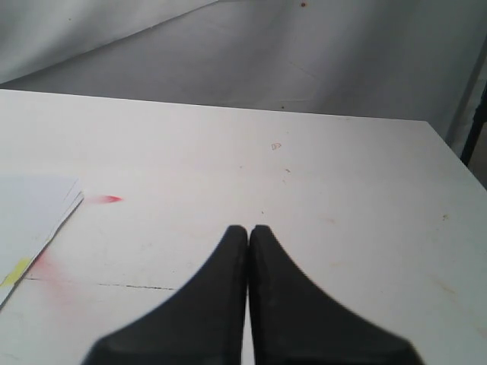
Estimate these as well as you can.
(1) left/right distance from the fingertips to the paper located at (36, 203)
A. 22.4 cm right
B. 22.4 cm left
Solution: B.
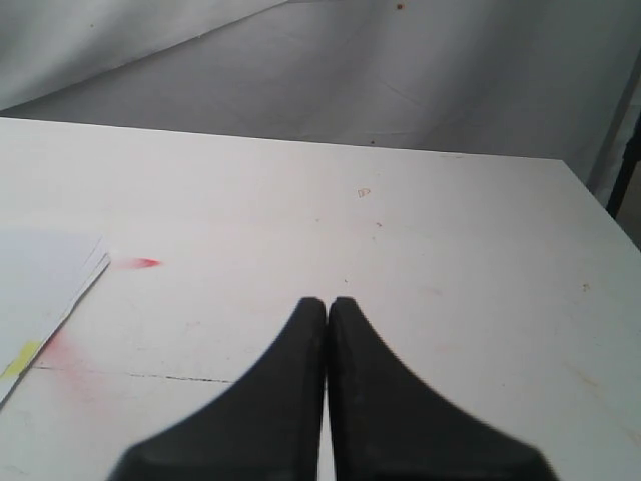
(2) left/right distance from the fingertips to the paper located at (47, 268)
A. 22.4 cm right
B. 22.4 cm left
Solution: B.
